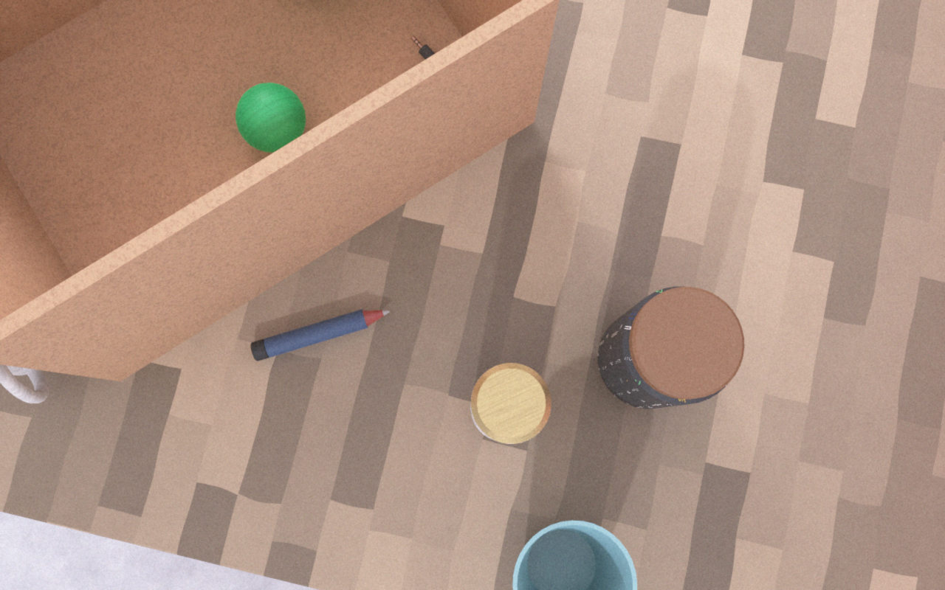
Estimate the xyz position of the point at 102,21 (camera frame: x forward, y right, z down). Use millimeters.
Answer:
(761, -315, -234)

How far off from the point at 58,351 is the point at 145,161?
225 mm

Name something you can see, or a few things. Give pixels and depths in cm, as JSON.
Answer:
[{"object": "ball", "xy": [269, 116], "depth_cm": 69.3}, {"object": "marker", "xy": [314, 333], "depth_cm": 70.8}]

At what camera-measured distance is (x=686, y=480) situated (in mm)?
707

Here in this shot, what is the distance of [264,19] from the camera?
0.762 meters

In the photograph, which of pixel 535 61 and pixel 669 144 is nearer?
pixel 535 61

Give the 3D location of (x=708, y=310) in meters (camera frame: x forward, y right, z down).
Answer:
(0.581, 0.154, 0.010)

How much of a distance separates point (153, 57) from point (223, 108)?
76mm

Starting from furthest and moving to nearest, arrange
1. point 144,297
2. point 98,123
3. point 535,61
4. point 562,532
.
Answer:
1. point 98,123
2. point 562,532
3. point 535,61
4. point 144,297

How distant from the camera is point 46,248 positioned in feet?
2.332

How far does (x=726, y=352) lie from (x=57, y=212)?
0.541m

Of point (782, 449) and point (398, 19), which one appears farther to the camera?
point (398, 19)

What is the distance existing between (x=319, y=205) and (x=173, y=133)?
207 millimetres

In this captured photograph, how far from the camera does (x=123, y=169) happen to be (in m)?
0.741

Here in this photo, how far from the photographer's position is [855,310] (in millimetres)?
728

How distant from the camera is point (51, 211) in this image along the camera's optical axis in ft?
2.415

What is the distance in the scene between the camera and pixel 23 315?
1.655ft

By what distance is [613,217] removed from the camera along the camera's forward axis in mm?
739
